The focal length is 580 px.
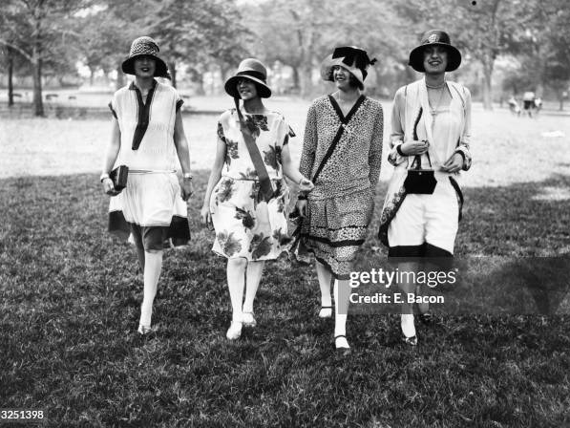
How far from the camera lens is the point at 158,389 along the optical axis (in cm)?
358

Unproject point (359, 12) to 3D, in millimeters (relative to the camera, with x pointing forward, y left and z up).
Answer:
(43058, -5522, 14903)

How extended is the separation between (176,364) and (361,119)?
7.01 feet

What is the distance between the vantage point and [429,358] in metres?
4.02

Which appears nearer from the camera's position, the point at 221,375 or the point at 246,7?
the point at 221,375

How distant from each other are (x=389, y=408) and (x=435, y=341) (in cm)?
106

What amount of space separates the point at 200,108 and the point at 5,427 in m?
36.1

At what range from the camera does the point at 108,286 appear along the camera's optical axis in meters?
5.46

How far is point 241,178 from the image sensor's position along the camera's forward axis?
4258mm

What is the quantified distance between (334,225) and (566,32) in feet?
139

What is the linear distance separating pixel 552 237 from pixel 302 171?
4310mm

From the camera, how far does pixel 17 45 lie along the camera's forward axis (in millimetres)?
25494

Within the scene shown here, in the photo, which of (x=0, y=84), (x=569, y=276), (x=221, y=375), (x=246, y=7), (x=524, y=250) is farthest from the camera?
(x=0, y=84)

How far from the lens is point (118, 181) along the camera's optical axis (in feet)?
13.7

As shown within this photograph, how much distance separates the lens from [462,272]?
19.4 ft

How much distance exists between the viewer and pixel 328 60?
4.11 m

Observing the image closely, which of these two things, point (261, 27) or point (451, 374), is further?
point (261, 27)

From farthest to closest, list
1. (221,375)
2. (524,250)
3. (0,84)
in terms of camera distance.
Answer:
(0,84) > (524,250) > (221,375)

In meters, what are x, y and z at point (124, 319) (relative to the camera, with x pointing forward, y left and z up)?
(4.70, 1.30, -0.85)

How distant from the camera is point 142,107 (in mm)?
4243

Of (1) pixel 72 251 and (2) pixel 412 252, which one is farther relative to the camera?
(1) pixel 72 251

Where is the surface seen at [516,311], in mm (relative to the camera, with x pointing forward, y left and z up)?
(4920, -1958, -829)

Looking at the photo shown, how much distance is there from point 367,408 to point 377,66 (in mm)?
60171
